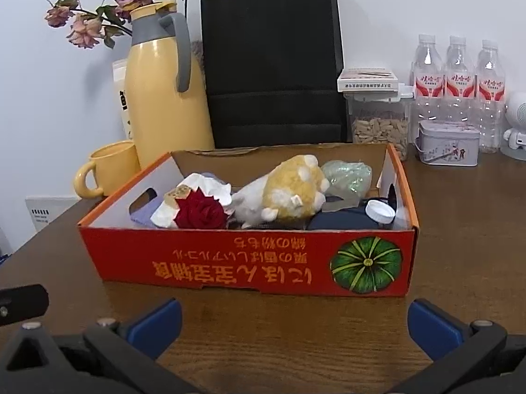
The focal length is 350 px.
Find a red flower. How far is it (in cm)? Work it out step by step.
Pixel: (200, 211)
Edge pixels: (179, 208), (223, 209)
Span in pixels = sqrt((223 - 179)**2 + (209 - 208)**2) = 44 px
Actual span ~ 4.4 cm
Distance = focal length * actual span / span in pixels = 350 * 4.4 / 44 = 35.0 cm
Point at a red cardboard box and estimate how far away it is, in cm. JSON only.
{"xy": [294, 262], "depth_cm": 28.8}
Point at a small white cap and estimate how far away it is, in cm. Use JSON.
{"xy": [379, 211], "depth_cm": 33.6}
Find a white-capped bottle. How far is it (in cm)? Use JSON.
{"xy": [491, 77], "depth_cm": 54.3}
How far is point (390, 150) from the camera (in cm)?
42.7
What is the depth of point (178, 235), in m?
0.290
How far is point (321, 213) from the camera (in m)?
0.344
